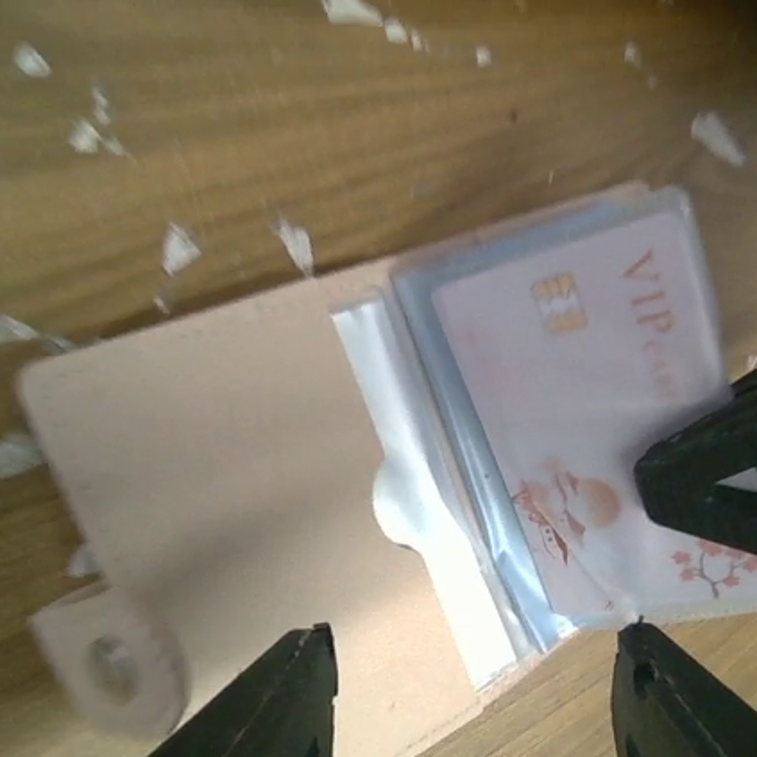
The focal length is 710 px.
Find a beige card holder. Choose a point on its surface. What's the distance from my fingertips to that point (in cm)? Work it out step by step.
Where the fingertips would meet: pixel (473, 672), depth ≈ 9.5 cm
Beige card holder: pixel (210, 441), depth ≈ 14.1 cm
Forward = object depth - fingertip depth = 14.1 - 9.5 = 4.6 cm
Right of the fingertips ≈ -5.3 cm
Down from the fingertips ≈ -3.0 cm
Distance = √(forward² + right² + down²) = √(4.6² + (-5.3)² + (-3.0)²) = 7.6 cm
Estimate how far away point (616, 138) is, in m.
0.20
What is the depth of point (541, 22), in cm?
18.5
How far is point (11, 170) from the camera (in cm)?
13.0
